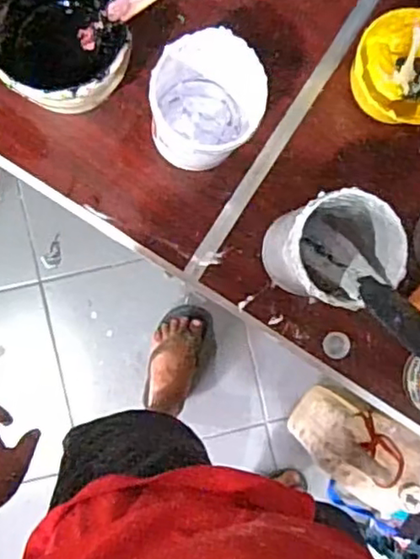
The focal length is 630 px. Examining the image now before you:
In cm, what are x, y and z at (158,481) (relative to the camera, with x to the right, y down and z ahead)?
(-4.2, 16.7, 53.2)

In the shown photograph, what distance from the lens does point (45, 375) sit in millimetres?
1353

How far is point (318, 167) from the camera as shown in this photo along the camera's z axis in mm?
678

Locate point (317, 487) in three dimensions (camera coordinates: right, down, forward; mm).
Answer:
(226, 437, 1357)

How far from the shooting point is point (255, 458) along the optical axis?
137.5cm

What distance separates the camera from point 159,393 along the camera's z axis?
1.26m

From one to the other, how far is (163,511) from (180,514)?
0.051 feet

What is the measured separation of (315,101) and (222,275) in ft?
0.70

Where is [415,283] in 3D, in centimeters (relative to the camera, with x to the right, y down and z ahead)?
(22.0, 0.3, 68.3)

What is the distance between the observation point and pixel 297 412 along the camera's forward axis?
135.5cm

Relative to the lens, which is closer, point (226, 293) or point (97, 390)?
point (226, 293)

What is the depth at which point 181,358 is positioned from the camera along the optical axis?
1303mm

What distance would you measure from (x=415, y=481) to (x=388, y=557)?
10.48 inches

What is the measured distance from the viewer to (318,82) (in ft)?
2.19

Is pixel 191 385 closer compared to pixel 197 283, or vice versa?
pixel 197 283

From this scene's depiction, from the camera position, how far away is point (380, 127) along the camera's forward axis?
681mm

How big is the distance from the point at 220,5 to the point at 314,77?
0.420 ft

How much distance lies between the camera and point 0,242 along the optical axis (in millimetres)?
1295

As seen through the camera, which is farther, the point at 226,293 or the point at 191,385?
the point at 191,385

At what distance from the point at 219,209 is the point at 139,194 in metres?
0.09

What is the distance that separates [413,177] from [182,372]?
738 millimetres
